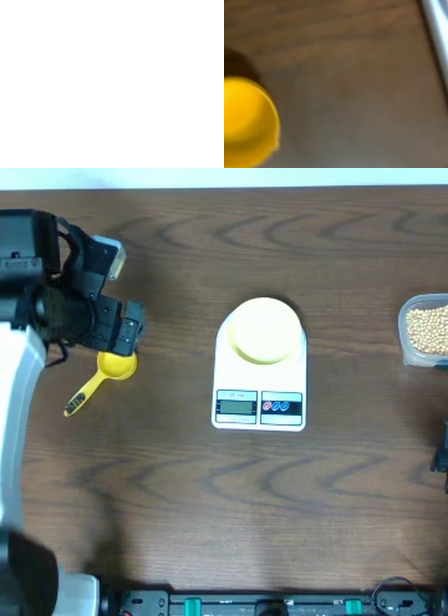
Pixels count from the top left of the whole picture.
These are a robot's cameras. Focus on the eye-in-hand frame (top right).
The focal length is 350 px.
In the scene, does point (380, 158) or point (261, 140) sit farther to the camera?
point (380, 158)

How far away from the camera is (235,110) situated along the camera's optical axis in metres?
0.259

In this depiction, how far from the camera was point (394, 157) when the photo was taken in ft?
0.957

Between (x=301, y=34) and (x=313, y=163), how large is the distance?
10.1 centimetres

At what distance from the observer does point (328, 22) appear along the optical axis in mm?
275

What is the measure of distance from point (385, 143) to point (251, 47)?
0.426 ft

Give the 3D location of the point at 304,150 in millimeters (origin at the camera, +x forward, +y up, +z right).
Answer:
(276, -52, -25)

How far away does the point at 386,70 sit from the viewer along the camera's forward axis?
0.941 feet

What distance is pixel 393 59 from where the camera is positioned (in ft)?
0.943

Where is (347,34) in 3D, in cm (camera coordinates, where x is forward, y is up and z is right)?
(27.8, 3.9, 0.8)

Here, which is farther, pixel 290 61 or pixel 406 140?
pixel 406 140

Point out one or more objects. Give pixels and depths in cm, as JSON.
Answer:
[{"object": "measuring spoon", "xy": [231, 123], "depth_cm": 26.0}]

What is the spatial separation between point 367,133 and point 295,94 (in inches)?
2.58

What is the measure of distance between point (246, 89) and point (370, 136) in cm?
10.4

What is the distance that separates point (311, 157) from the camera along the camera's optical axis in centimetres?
27.7

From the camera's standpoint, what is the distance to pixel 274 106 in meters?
0.254

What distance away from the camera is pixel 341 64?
27.9 cm
